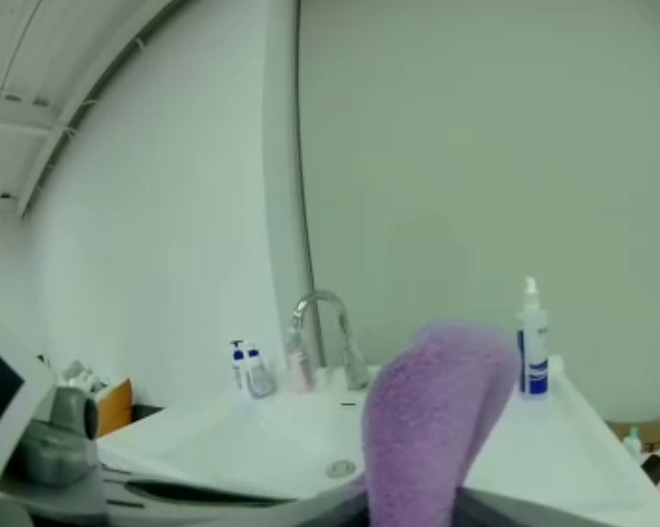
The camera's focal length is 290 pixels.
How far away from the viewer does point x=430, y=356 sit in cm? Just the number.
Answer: 8.6
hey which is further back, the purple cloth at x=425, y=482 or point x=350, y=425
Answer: point x=350, y=425
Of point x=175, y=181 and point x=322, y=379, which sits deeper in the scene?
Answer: point x=175, y=181
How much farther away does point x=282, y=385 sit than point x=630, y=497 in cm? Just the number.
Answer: 69.4
